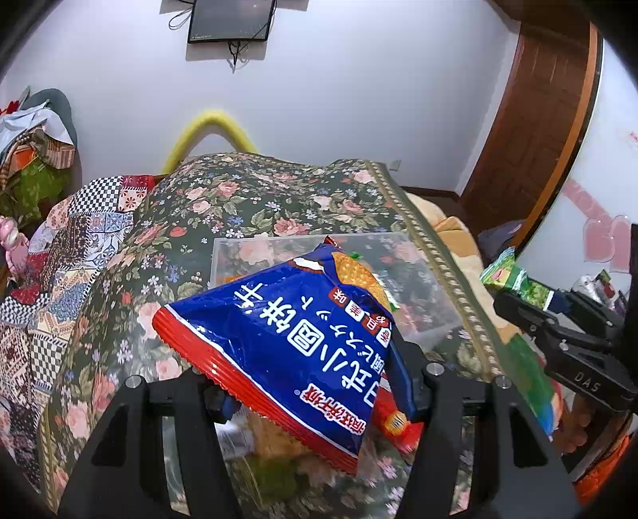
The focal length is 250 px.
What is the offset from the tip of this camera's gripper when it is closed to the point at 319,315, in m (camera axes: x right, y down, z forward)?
(0.000, -0.015, -0.046)

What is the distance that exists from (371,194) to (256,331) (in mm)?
525

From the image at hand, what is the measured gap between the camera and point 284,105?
114.0cm

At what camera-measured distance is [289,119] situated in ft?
3.963

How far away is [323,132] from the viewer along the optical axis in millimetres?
1329

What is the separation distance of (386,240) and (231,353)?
0.295 m

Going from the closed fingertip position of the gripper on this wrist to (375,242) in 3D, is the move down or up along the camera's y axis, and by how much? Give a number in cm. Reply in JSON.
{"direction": "up", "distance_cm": 5.6}

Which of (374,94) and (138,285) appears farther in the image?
(374,94)

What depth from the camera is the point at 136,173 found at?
1.057 meters

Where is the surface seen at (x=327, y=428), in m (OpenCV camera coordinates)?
(0.003, 0.056, 0.067)

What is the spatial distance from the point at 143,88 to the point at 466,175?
2.498 metres

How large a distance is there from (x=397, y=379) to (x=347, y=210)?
0.429 meters

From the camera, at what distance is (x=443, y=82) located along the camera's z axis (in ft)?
3.996

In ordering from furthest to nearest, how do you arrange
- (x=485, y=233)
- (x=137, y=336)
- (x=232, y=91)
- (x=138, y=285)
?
(x=485, y=233) > (x=232, y=91) > (x=138, y=285) > (x=137, y=336)

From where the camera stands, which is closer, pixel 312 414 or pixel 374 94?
pixel 312 414

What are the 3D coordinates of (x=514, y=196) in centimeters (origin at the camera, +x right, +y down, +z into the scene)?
(152.9, -48.5, 143.3)

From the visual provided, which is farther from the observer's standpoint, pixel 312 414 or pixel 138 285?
pixel 138 285

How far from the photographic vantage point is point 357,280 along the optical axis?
0.344 ft

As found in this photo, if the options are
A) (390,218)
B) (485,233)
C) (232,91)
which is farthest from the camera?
(485,233)

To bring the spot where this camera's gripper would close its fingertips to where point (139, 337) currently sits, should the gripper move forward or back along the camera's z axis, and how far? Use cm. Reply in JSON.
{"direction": "forward", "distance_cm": 8.8}

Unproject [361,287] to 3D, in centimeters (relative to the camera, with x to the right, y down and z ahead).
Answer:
(1.8, 1.2, 10.2)

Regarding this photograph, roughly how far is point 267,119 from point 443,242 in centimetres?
115.9

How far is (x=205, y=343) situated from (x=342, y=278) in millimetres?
59

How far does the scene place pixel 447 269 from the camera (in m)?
0.381

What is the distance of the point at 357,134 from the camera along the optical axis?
1.398 meters

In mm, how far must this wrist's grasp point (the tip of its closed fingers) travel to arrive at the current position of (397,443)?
112

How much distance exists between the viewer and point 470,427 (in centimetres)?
18.7
